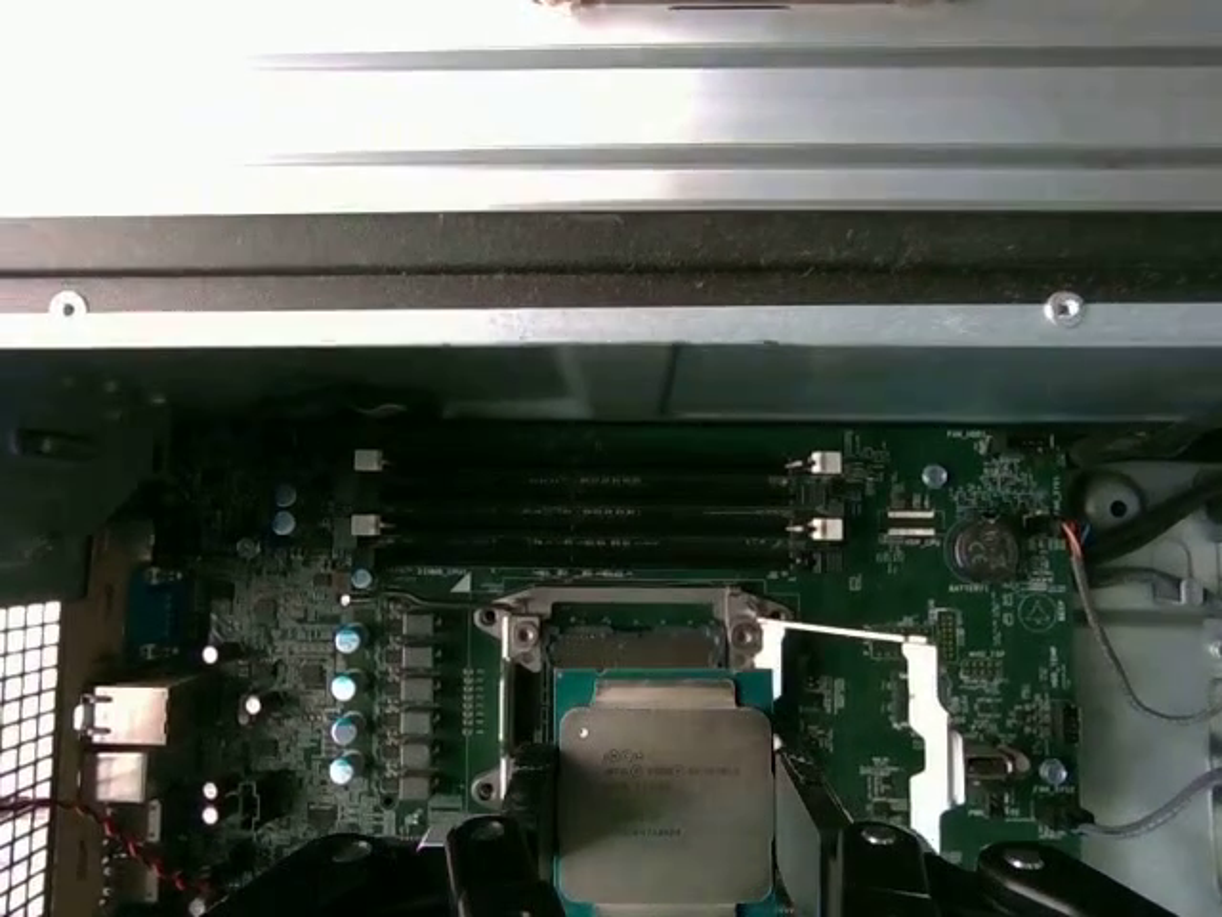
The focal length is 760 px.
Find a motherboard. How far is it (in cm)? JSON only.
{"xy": [669, 602], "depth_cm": 24.5}
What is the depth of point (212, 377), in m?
0.194
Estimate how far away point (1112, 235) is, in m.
0.101
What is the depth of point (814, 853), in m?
0.112
